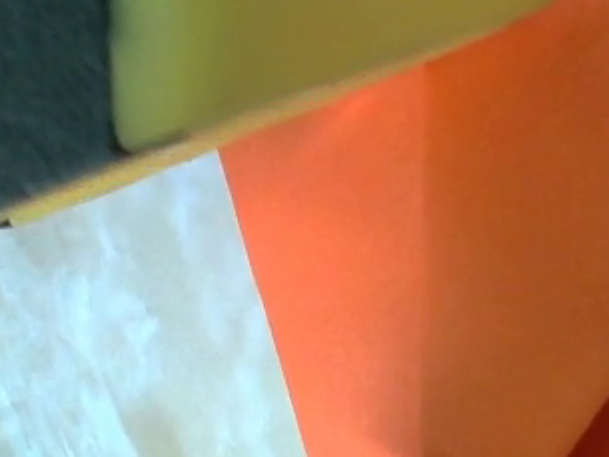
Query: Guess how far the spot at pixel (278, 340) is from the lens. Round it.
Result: It's roughly 5 inches from the lens.
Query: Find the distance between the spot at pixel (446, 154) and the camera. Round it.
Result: About 3 inches.
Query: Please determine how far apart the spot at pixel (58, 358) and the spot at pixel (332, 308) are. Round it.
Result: They're about 4 inches apart.
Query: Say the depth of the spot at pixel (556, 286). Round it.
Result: 3 inches.
